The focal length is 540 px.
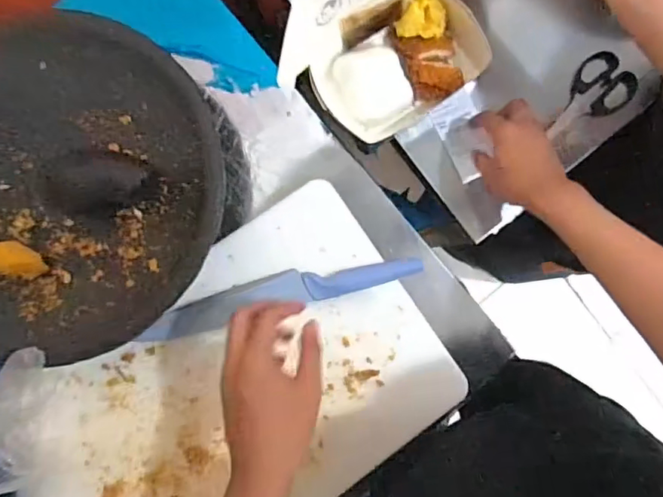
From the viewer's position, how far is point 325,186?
632mm

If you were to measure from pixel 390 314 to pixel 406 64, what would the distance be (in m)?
0.287

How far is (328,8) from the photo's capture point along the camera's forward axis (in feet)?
1.736

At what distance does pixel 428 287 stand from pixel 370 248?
8.1 centimetres

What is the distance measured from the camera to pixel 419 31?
23.65 inches

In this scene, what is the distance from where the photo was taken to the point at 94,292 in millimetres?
590

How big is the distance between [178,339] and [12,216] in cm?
21.4

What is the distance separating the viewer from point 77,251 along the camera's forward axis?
606 millimetres

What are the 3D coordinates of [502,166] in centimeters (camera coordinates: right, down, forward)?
(17.8, -8.5, 53.6)

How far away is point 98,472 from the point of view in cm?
63.8

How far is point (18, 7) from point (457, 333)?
76.4cm

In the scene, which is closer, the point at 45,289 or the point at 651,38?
the point at 651,38

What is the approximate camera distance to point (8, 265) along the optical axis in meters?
0.587

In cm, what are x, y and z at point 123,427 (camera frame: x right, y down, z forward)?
(-21.5, 18.6, 64.1)

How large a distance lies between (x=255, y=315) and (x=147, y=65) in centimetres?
29.7

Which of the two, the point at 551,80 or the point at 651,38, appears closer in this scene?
the point at 651,38

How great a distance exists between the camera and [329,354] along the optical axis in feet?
2.047

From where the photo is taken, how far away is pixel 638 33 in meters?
0.440

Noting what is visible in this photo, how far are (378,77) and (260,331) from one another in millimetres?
323

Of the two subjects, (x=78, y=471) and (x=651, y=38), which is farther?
(x=78, y=471)

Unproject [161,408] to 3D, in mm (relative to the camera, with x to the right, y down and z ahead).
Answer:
(-174, 165, 630)
